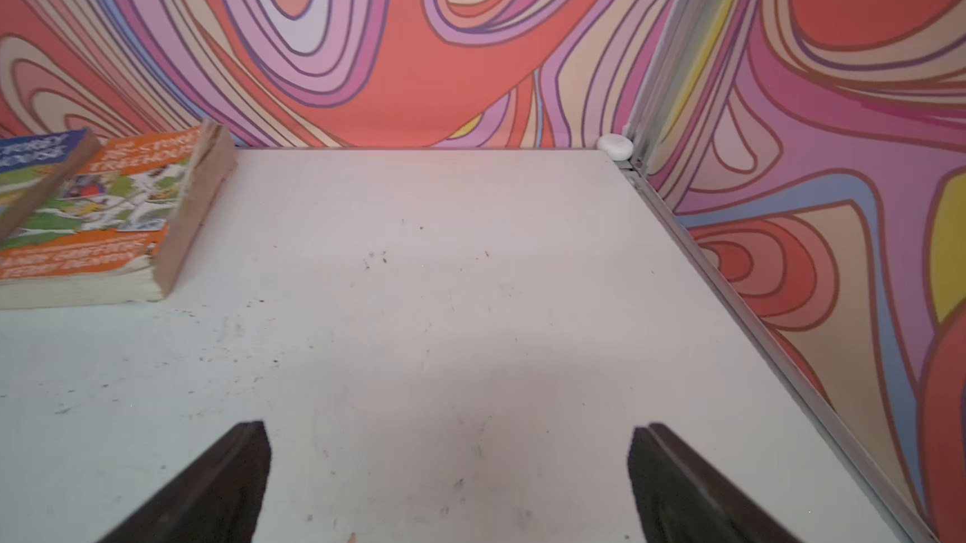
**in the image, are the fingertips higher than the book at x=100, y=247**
no

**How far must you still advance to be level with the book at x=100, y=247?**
approx. 19.3 cm

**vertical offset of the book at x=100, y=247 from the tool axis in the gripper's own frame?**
5.5 cm down

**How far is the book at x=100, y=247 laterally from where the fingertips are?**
28.1 cm to the left

